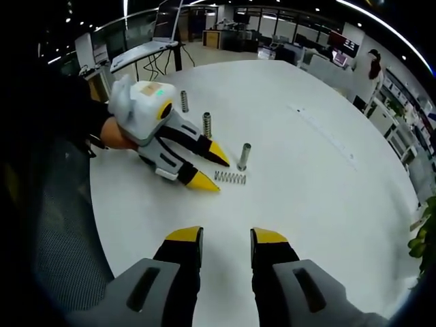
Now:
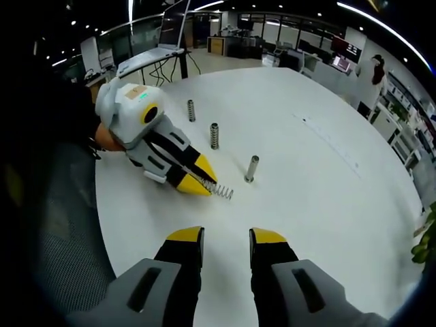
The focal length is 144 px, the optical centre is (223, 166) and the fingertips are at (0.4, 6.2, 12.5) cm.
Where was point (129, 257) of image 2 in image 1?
[126, 254]
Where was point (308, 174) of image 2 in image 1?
[302, 163]
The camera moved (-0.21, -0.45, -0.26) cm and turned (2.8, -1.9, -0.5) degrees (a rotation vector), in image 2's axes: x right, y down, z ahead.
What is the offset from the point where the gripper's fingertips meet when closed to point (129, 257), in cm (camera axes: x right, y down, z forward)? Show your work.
Match in image 1: (126, 254)
Lens distortion: too large to triangulate
Depth ≈ 15.9 cm
Right of the camera ≈ -15.0 cm
Down from the camera ≈ 14.6 cm
Offset = (right, down, depth) − fingertips = (-15.0, 14.6, 15.9) − (0.4, 6.2, 12.5) = (-15.4, 8.4, 3.4) cm
Between the fingers? no
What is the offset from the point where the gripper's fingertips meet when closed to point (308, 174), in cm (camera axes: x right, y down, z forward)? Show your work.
Match in image 1: (302, 163)
Lens distortion: too large to triangulate
Depth ≈ 26.6 cm
Right of the camera ≈ 17.7 cm
Down from the camera ≈ 1.6 cm
Offset = (right, down, depth) − fingertips = (17.7, 1.6, 26.6) − (0.4, 6.2, 12.5) = (17.3, -4.6, 14.1) cm
Between the fingers? no
